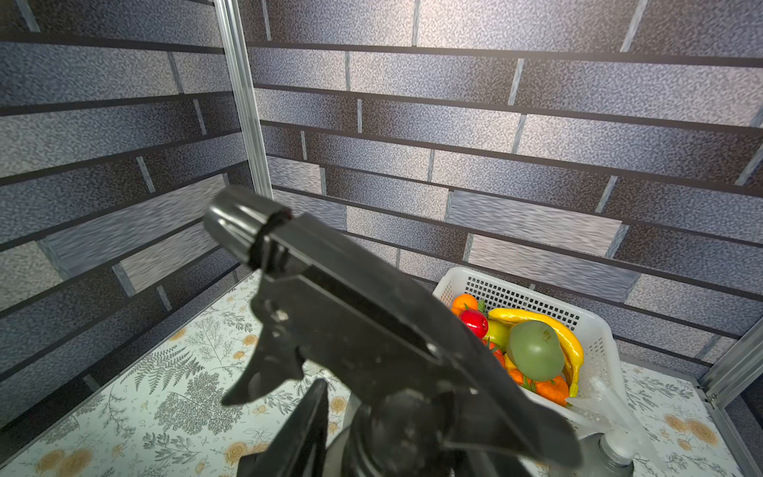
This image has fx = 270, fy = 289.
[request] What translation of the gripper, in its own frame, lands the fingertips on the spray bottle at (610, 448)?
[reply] right 27.7 cm, down 27.3 cm, forward 12.7 cm
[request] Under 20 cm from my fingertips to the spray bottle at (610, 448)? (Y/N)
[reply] N
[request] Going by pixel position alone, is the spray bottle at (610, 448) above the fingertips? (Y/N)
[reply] N
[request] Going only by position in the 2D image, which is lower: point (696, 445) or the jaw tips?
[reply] point (696, 445)
